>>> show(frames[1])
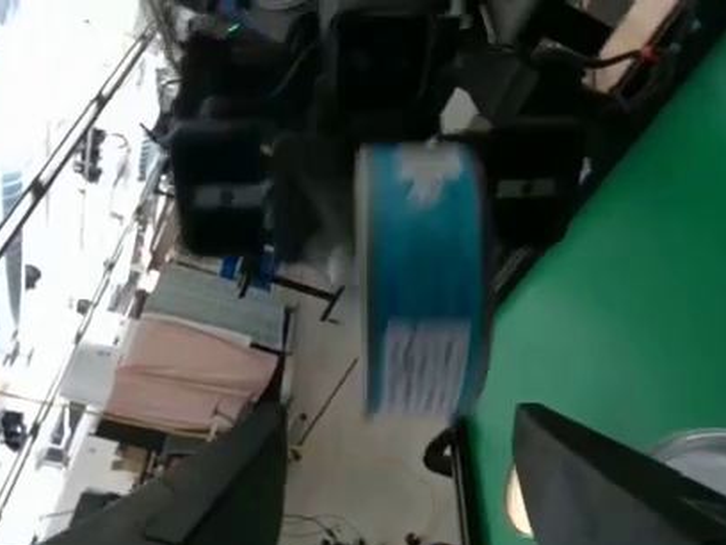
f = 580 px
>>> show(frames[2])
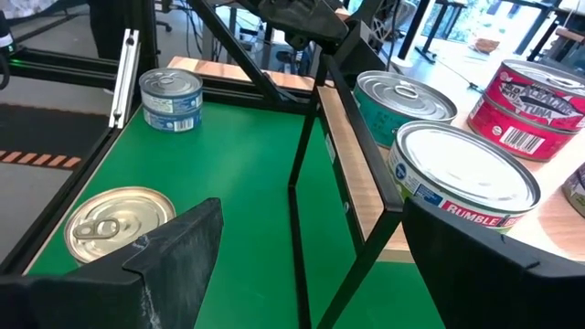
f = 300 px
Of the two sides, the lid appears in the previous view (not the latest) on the right.
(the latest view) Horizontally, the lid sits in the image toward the left.
